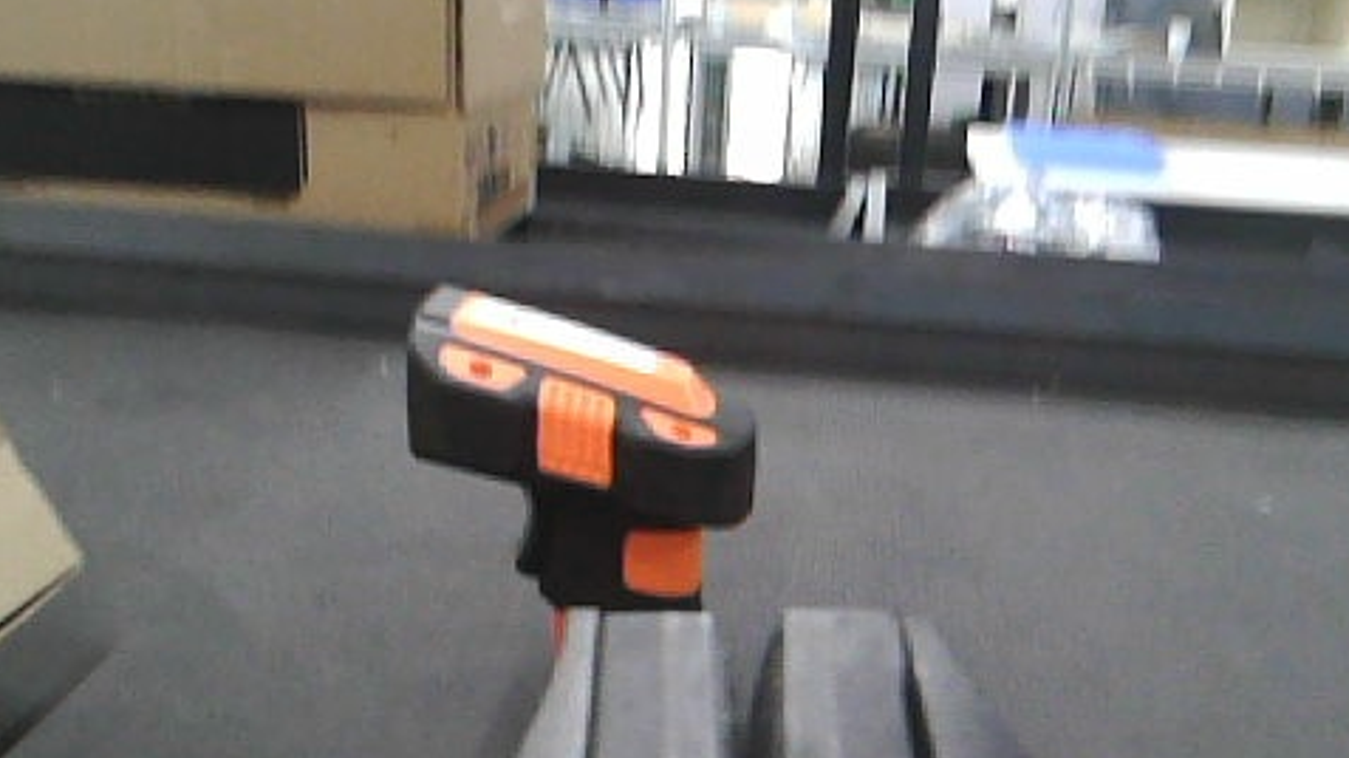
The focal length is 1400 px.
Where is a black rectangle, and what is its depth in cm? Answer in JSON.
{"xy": [103, 137], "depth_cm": 100.3}
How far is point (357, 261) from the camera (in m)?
0.98
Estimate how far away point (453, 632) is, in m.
0.59
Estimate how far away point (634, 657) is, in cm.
10.8
